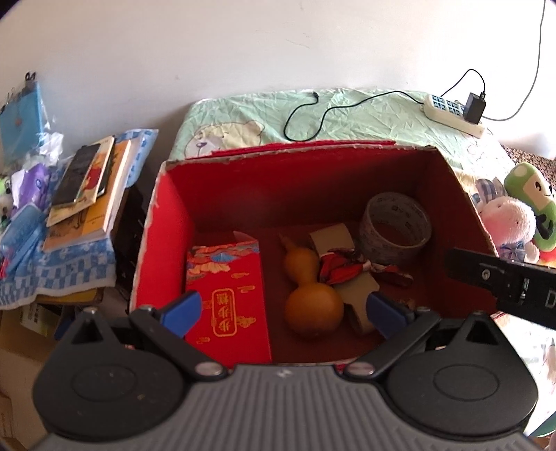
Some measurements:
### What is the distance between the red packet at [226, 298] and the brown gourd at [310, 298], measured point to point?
about 0.082 m

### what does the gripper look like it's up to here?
It seems to be reaching toward an open box of assorted items, maybe to pick one out or put one in.

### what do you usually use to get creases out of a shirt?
A clothes iron or steamer.

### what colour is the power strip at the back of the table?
The power strip is white.

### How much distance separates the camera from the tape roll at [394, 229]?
about 0.336 m

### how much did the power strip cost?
Can't tell the price from a photo.

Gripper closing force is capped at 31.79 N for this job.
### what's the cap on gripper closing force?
31.79 N

